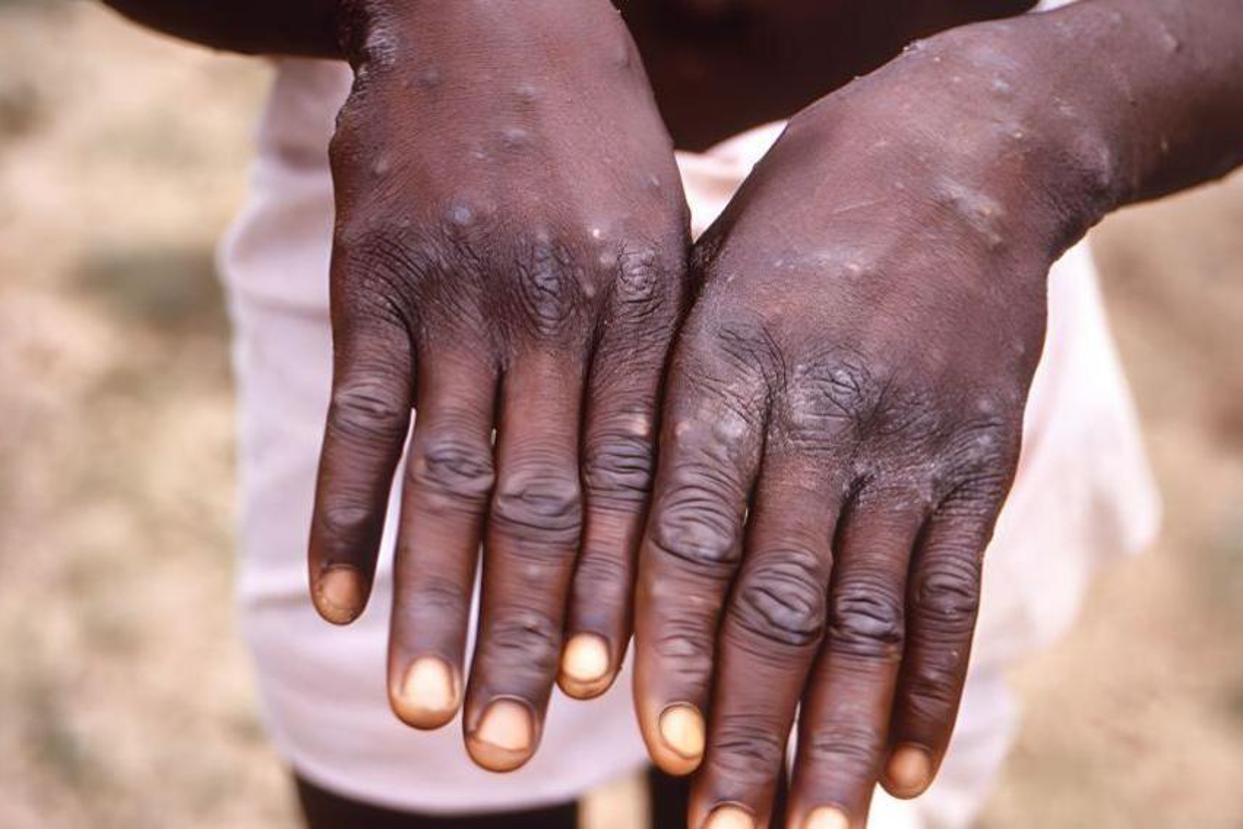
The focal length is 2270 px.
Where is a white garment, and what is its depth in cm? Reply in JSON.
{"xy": [603, 739], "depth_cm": 77.6}
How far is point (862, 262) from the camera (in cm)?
54.6
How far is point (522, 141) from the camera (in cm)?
55.2
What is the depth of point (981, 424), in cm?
54.6
